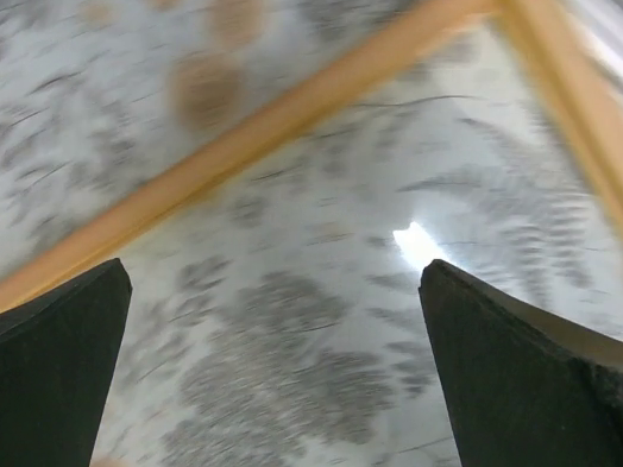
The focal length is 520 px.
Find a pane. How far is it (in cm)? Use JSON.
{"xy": [276, 392], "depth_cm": 27.9}
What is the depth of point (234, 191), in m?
0.26
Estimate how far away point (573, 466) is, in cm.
7.3
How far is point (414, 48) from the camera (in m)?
0.22
